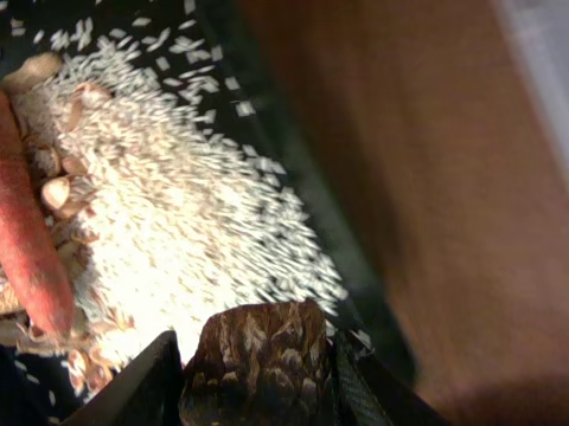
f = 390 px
<question>Which lies at a shorter distance from the camera: the spot at pixel (379, 211) or the spot at pixel (72, 249)?</question>
<answer>the spot at pixel (72, 249)</answer>
<question>how far away is the spot at pixel (330, 81) from the camera in this shot
(Unit: centimeters)</question>
<answer>roughly 19.7 cm</answer>
<question>The spot at pixel (58, 99) is how far from the camera? (Unit: centimeters)</question>
<answer>roughly 17.8 cm</answer>
<question>Is the separation between the spot at pixel (321, 162) and the camera under 8.1 cm?</question>
<answer>no</answer>
<question>camera to the spot at pixel (154, 330) distance pls
(Unit: centimeters)</question>
<answer>roughly 18.8 cm</answer>
